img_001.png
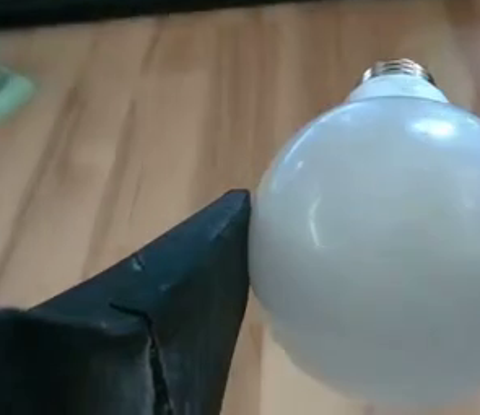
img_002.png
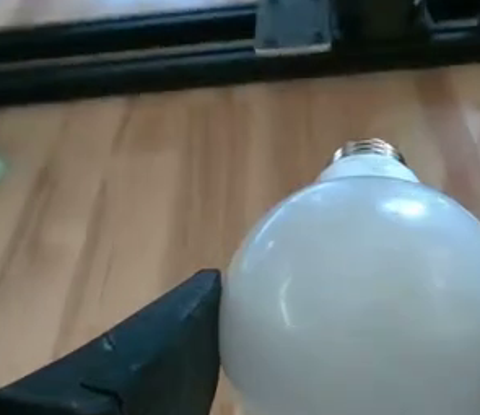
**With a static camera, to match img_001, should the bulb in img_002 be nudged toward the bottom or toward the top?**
toward the top

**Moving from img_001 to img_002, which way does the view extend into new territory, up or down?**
up

